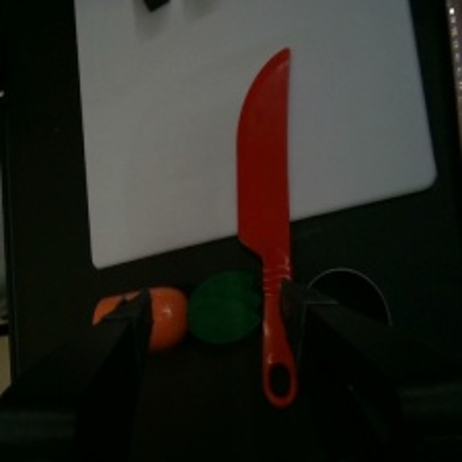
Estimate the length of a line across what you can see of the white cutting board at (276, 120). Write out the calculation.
Actual span ~ 26.8 cm
Edges: (85, 133), (424, 111)
Span in the image = sqrt((424 - 85)**2 + (133 - 111)**2) = 340 px
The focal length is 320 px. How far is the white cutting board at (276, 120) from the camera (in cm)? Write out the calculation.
Distance = focal length * actual span / span in the image = 320 * 26.8 / 340 = 25.2 cm
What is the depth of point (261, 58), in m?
0.247
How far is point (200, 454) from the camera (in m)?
0.247
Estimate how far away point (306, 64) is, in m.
0.236
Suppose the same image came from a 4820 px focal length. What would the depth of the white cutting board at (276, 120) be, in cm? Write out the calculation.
Distance = focal length * actual span / span in the image = 4820 * 26.8 / 340 = 379.9 cm
